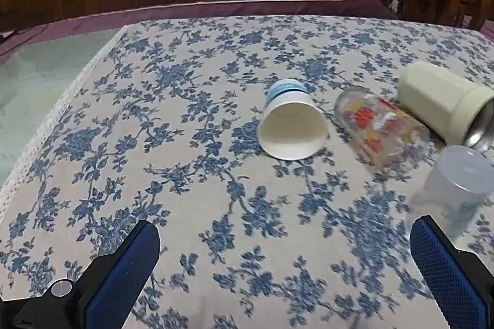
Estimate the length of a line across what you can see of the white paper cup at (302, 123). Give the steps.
Physical size ≈ 6.8 cm
Edges: (263, 113), (328, 130)
Apparent size = √((328 − 263)² + (130 − 113)²) = 67 px
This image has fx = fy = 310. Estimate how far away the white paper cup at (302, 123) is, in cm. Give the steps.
Depth = focal length × physical size / apparent size = 310 × 6.8 / 67 = 31.5 cm
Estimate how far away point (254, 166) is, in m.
0.327
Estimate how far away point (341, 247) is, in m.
0.252
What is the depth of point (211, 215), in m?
0.275
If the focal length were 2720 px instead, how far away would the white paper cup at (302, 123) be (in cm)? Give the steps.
Depth = focal length × physical size / apparent size = 2720 × 6.8 / 67 = 276.1 cm
